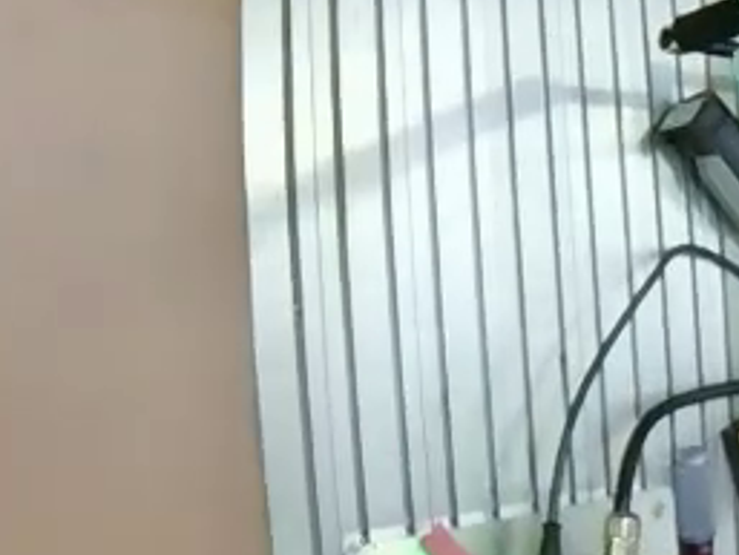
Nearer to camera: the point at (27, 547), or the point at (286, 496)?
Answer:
The point at (27, 547).
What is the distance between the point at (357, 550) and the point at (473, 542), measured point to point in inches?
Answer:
Approximately 2.4 inches.
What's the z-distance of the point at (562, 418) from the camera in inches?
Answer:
Approximately 20.5 inches.
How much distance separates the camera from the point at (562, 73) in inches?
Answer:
Approximately 21.1 inches.
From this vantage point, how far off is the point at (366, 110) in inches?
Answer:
Approximately 18.9 inches.
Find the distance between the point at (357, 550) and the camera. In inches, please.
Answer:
Approximately 18.2 inches.
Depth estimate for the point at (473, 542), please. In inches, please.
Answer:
Approximately 19.3 inches.
